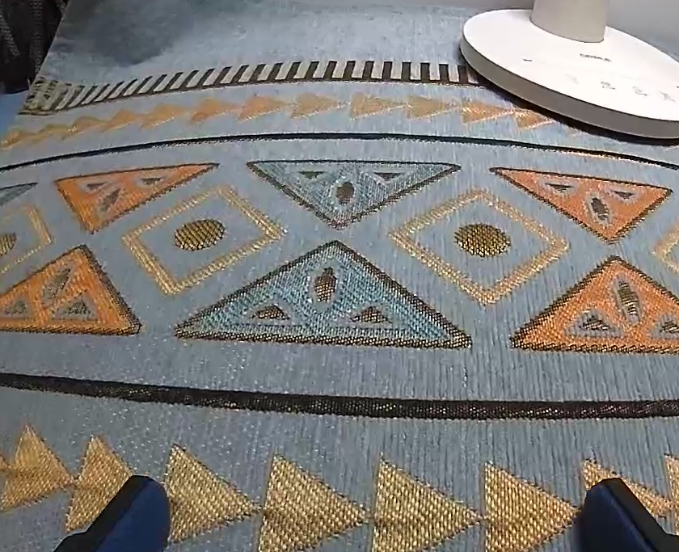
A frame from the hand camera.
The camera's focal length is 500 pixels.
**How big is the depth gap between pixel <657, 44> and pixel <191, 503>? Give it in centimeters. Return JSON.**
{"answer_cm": 20.1}

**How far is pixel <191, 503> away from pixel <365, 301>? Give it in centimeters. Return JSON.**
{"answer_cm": 7.6}

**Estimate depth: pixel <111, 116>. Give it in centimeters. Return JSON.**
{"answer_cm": 24.6}

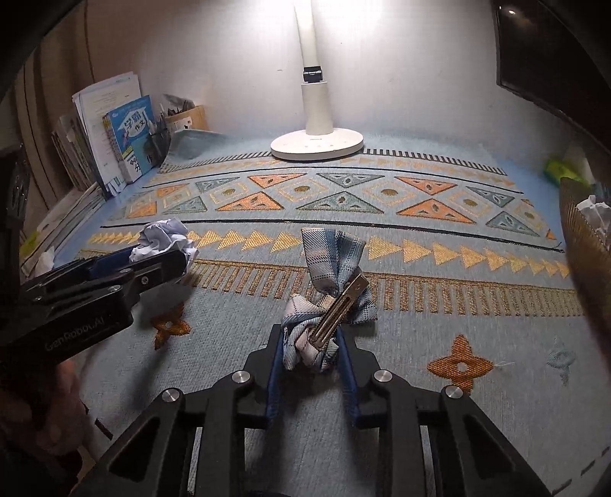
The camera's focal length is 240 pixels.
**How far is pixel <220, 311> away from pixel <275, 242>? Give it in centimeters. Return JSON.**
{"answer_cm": 7.6}

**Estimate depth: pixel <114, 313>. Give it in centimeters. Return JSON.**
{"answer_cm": 7.5}

